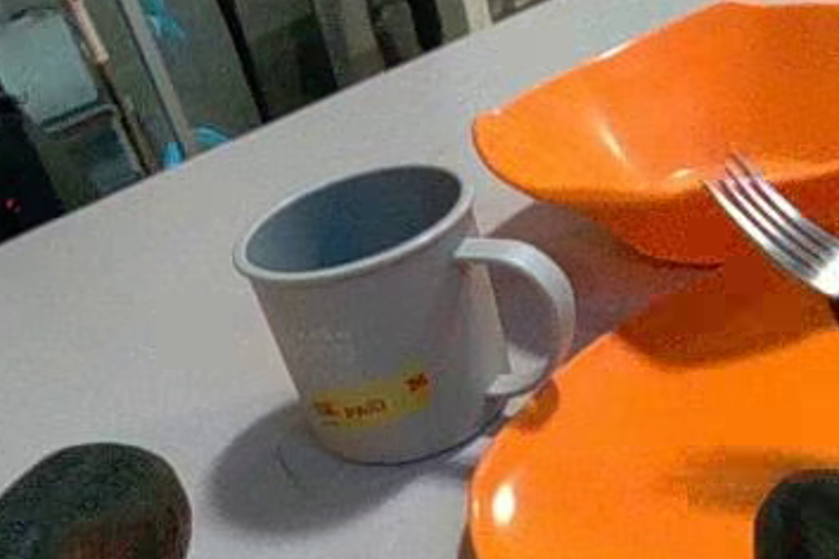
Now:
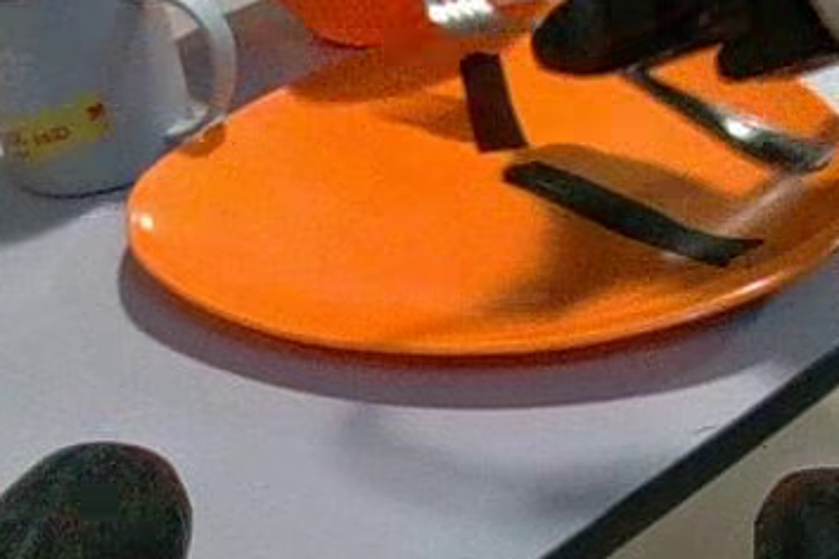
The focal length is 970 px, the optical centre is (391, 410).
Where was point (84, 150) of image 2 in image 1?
[401, 420]
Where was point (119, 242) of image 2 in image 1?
[449, 541]
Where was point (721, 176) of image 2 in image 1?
out of view
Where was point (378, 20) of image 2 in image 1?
[718, 245]
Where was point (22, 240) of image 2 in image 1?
[334, 528]
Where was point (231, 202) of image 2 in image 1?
[581, 498]
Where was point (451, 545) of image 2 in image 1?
out of view
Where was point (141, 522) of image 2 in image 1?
on the gripper
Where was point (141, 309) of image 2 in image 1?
out of view
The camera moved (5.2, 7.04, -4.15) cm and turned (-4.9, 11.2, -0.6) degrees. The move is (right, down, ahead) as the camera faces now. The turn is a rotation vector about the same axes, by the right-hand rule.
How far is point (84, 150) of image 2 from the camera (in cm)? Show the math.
In image 1: (401, 420)
Lens distortion: small
Without the rotation = (401, 420) rotated by (4.9, -11.2, 0.6) degrees = (209, 335)
Disparity in y = 335 - 150 = 185 px
Pixels from centre = 335 - 410 = -75 px
Depth = (focal length * move down - pixels from centre * move ahead) / disparity = (970 * 7.04 - (-75) * (-4.15)) / 185 = (6828.8 - 311.25) / 185 = 6517.55 / 185 = 35.2 cm
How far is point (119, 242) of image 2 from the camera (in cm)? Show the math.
In image 1: (449, 541)
Lens distortion: small
Without the rotation = (449, 541) rotated by (4.9, -11.2, 0.6) degrees = (258, 457)
Disparity in y = 457 - 242 = 215 px
Pixels from centre = 457 - 410 = 47 px
Depth = (focal length * move down - pixels from centre * move ahead) / disparity = (970 * 7.04 - 47 * (-4.15)) / 215 = (6828.8 - (-195.05)) / 215 = 7023.85 / 215 = 32.7 cm
